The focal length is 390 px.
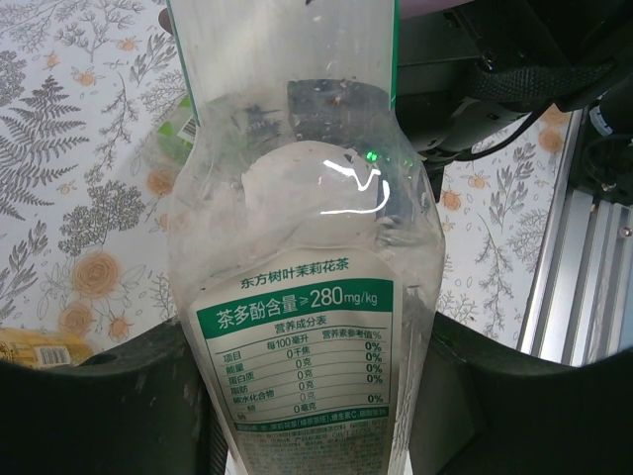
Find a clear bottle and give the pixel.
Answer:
(308,247)

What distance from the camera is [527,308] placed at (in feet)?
1.202

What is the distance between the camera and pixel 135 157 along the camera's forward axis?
1.251ft

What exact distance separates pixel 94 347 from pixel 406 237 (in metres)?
0.339

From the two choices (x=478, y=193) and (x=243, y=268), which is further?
(x=478, y=193)

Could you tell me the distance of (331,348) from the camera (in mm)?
80

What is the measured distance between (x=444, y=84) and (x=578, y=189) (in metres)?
0.341

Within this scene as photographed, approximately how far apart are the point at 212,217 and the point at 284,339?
28 mm

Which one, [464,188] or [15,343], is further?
[464,188]

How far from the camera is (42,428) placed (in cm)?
4.7

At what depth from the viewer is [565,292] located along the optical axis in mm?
374

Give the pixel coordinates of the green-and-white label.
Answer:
[297, 347]

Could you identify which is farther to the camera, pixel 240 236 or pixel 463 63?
pixel 463 63

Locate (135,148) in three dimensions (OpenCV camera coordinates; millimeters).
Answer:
(-177, -89, 384)

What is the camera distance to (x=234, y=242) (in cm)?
7.1

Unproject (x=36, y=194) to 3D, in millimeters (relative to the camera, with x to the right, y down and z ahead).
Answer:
(-262, -42, 363)

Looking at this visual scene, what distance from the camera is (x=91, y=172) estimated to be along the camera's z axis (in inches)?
14.72

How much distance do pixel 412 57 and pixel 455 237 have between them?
27.6cm

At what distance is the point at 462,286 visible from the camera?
367 millimetres
